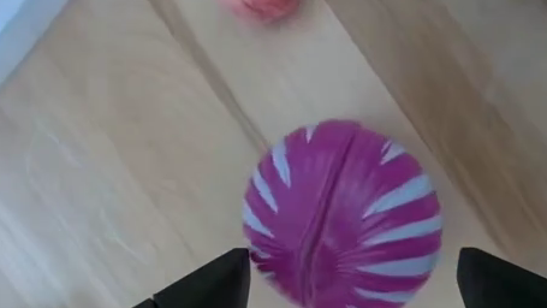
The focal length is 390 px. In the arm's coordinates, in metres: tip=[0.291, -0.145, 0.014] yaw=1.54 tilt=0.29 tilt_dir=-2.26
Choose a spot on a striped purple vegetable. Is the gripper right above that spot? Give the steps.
Striped purple vegetable: pixel (344, 217)
Going straight down, the gripper lands at: (357, 268)
Gap right in the picture ≈ -0.002 m
Gap up in the picture ≈ 0.019 m
Picture right, in the arm's axes = (cos(yaw), sin(yaw)) = (cos(1.54), sin(1.54)) = (0.031, 1.000)
Picture up, in the arm's axes = (-sin(yaw), cos(yaw)) = (-1.000, 0.031)
Move = gap right × picture right + gap up × picture up = -0.002 × (0.031, 1.000) + 0.019 × (-1.000, 0.031) = (-0.019, -0.001) m
Goal = tip + move = (0.291, -0.145) + (-0.019, -0.001) = (0.272, -0.146) m
Length of the move = √((-0.019)² + (-0.001)²) = 0.019 m
Lined up (within 0.02 m)? 0.019 < 0.02, so yes
